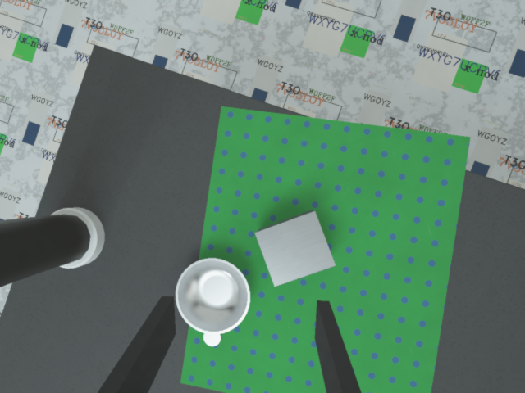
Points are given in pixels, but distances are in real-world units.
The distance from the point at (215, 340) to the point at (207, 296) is 6.5 cm.
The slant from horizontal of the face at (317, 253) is 0 deg.
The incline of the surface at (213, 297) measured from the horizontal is 0 deg.
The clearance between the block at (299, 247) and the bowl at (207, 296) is 3.7 cm.
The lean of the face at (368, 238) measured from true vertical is 90 deg.
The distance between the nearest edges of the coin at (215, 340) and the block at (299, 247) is 11.9 cm.
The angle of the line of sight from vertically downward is 5 deg.
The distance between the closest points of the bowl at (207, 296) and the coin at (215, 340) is 1.9 cm.
